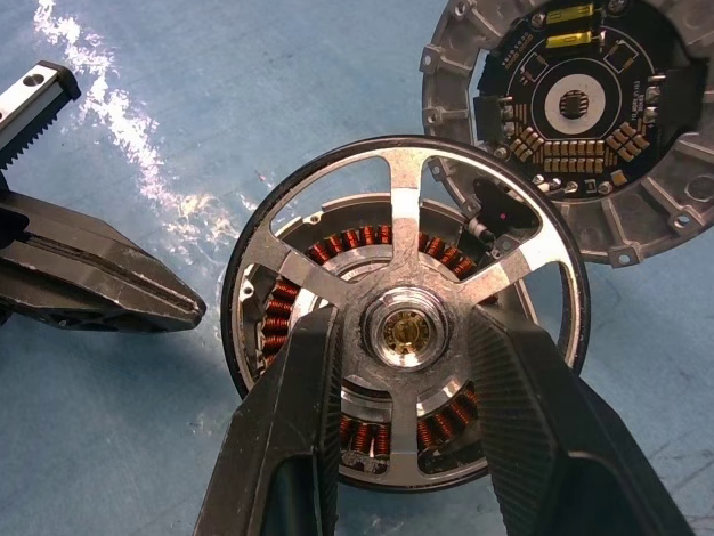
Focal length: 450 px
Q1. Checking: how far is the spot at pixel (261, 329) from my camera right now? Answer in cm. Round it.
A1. about 12 cm

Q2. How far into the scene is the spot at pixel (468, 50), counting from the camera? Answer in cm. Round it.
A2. about 14 cm

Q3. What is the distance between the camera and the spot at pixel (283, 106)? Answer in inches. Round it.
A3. about 9 in

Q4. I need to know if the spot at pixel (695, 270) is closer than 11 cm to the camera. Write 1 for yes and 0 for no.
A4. 0

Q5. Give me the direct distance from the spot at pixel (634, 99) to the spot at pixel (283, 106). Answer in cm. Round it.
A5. about 17 cm

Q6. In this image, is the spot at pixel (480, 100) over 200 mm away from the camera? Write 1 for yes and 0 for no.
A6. 0

